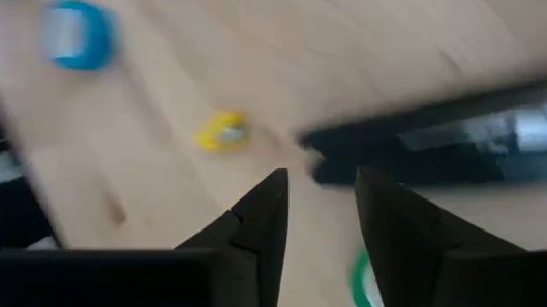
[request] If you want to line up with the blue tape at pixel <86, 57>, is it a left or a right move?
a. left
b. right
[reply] a.
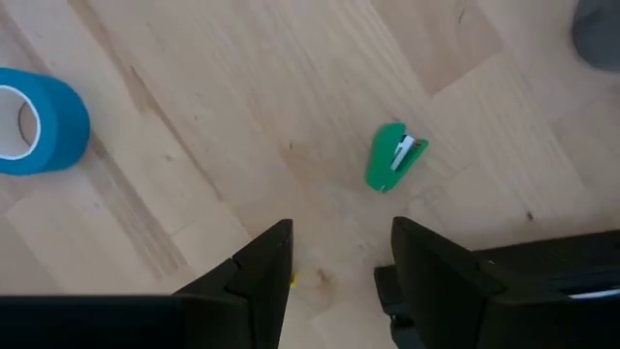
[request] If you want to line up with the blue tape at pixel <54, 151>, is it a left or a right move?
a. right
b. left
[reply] b.
